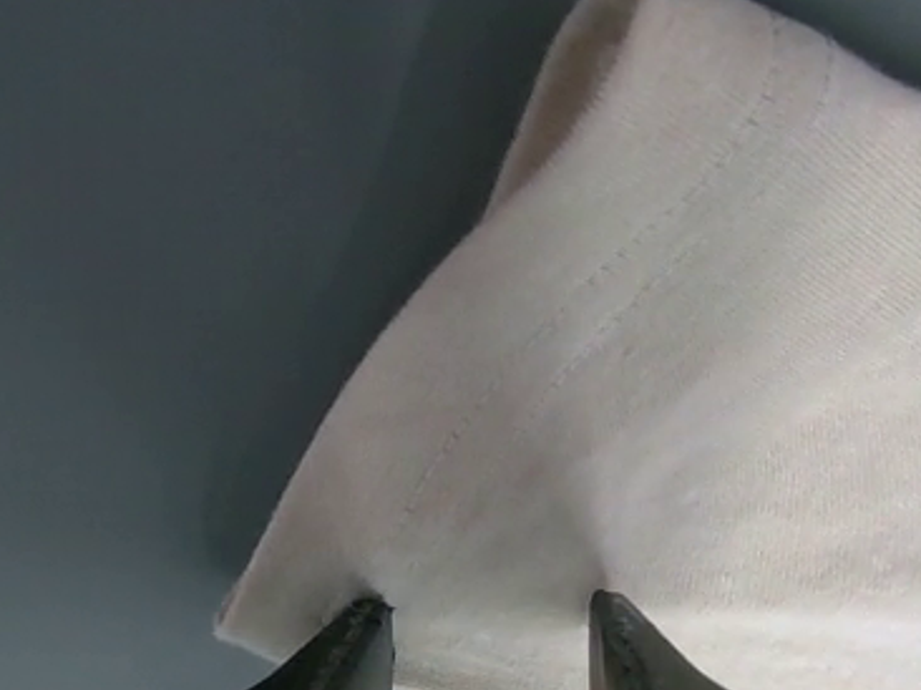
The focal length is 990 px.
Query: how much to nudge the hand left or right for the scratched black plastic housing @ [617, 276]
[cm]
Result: I don't see any scratched black plastic housing in this image.
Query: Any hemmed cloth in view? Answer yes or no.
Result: yes
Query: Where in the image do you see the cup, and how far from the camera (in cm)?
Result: I can't see the cup here.
